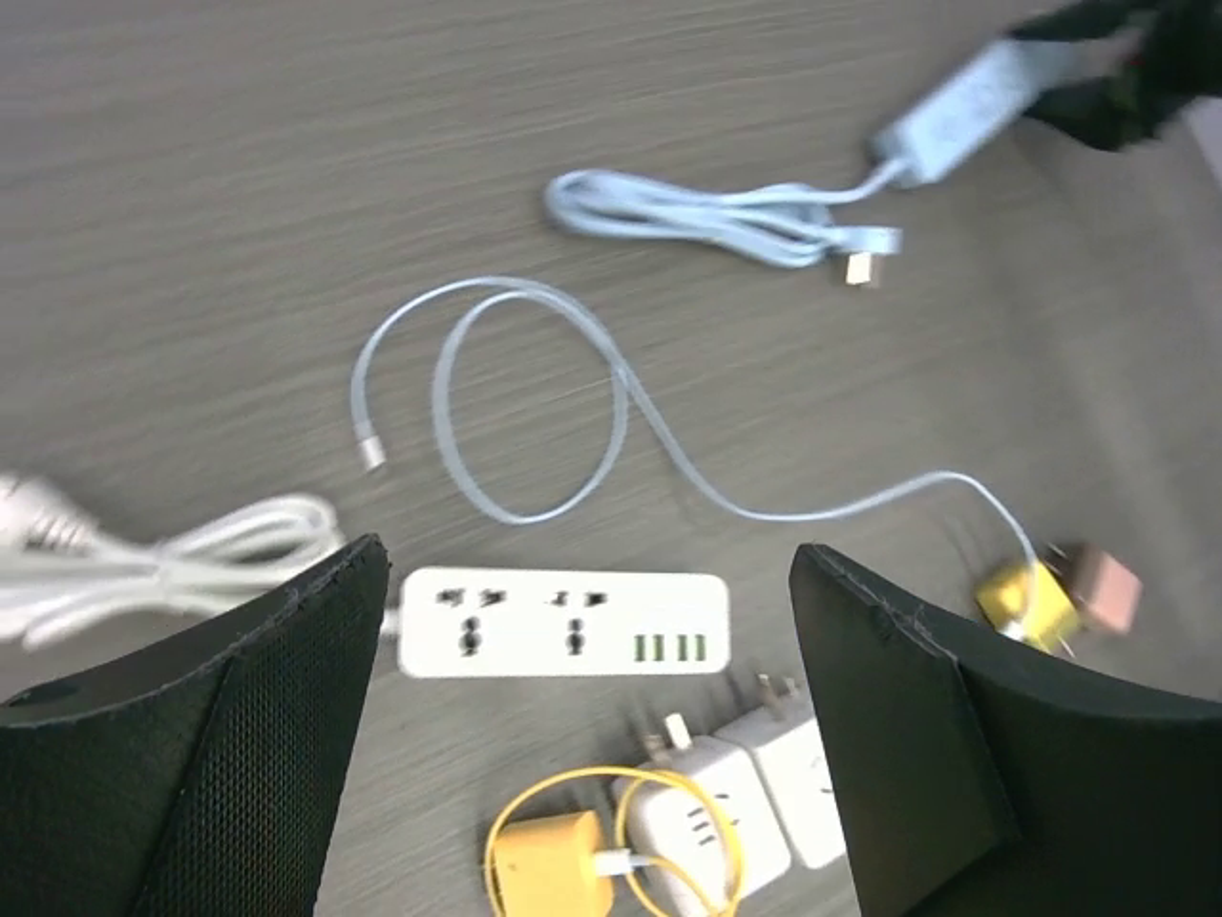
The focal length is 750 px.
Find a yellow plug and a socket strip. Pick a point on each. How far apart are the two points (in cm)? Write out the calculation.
Yellow plug: pixel (548, 877), depth ≈ 32.5 cm
Socket strip: pixel (472, 621), depth ≈ 34.4 cm
Offset across the image ≈ 11.4 cm
Depth offset = 34.4 - 32.5 = 1.9 cm
Total distance = √(offset across the image² + depth offset²) = √(11.4² + 1.9²) = 11.6 cm
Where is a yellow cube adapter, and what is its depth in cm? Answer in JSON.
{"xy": [1051, 621], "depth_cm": 43.4}
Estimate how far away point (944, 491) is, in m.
0.467
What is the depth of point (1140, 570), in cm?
49.6
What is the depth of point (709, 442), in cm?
43.1
